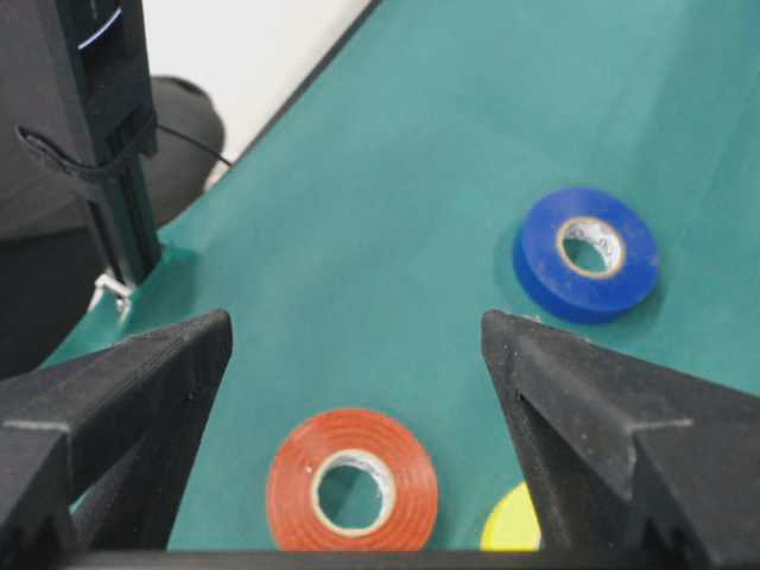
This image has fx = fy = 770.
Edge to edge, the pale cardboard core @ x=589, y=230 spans 3.6 centimeters.
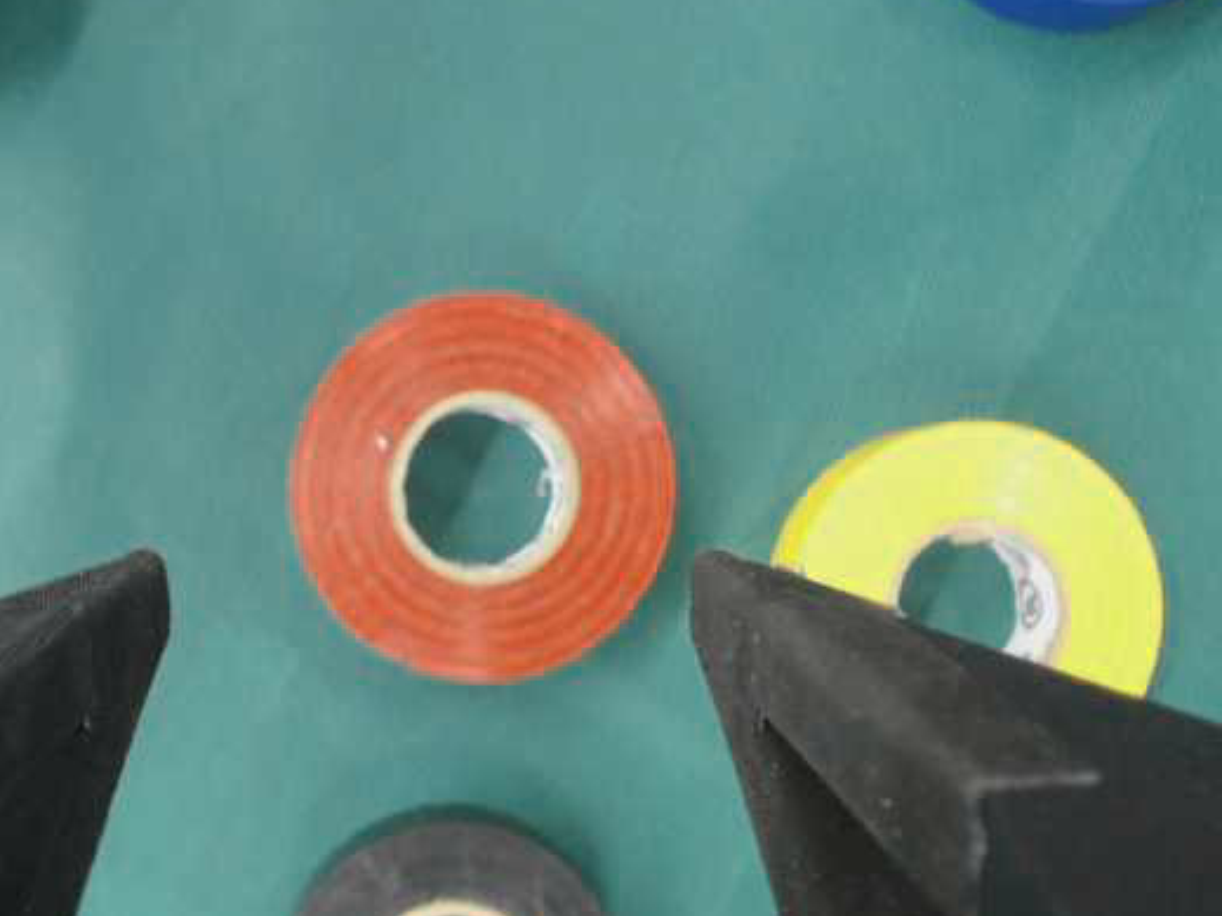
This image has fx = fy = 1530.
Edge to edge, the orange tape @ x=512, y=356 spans 7.1 centimeters.
